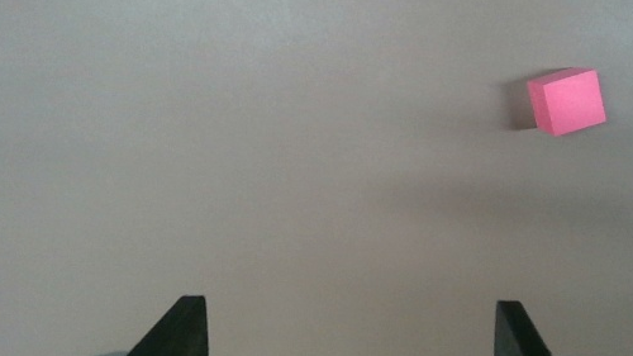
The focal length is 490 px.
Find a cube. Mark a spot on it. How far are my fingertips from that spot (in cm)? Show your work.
Where the fingertips would meet: at (351, 327), depth ≈ 16.4 cm
Cube: at (565, 98), depth ≈ 53.1 cm
Forward = object depth − fingertip depth = 53.1 − 16.4 = 36.7 cm
Right of the fingertips ≈ 20.8 cm
Down from the fingertips ≈ -11.0 cm
Distance = √(forward² + right² + down²) = √(36.7² + 20.8² + (-11.0)²) = 43.6 cm
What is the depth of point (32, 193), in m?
0.611
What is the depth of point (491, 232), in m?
0.621
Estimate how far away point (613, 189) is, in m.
0.611
